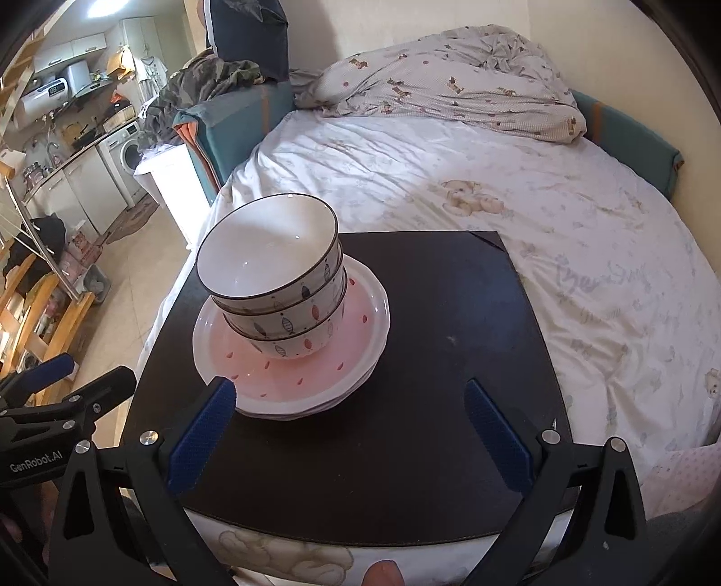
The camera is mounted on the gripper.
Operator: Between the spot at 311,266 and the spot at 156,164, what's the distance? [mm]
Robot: 946 millimeters
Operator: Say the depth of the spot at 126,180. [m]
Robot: 1.820 meters
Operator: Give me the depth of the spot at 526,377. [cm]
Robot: 23.3 centimeters
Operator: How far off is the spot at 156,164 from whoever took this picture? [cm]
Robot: 71.0 centimeters
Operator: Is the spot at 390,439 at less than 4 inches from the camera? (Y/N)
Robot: N
